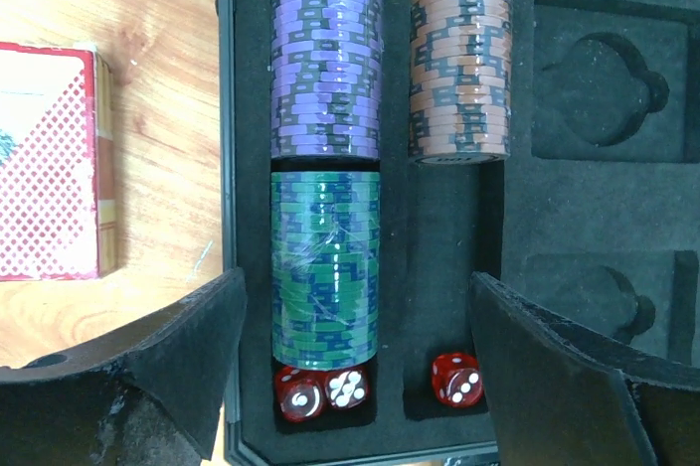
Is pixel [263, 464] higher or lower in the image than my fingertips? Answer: Lower
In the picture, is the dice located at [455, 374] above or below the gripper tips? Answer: Below
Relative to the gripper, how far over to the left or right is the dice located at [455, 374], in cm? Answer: Right 4 centimeters
